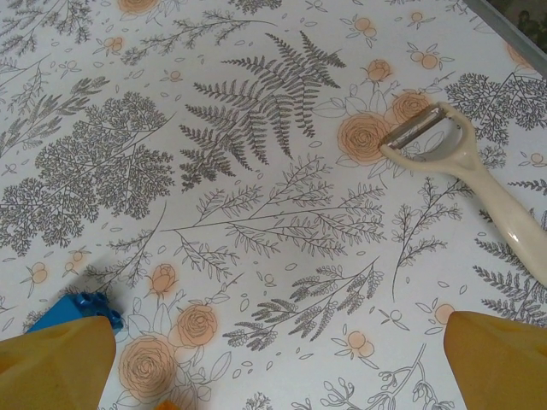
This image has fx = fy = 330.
The 3D distance between the spot at column 28, row 323 and the spot at column 379, row 239 comes to 24.9 cm.
In camera coordinates, the spot at column 379, row 239 has a depth of 22.4 cm.
From the spot at column 218, row 115 to the spot at column 118, row 309 it is 15.8 cm.
Along the camera's viewing axis, the spot at column 218, row 115 is 25.8 cm out.
The distance separating the spot at column 313, row 292 and the spot at column 55, row 184 is roughly 21.2 cm.
The depth at the spot at column 118, row 309 is 22.7 cm.
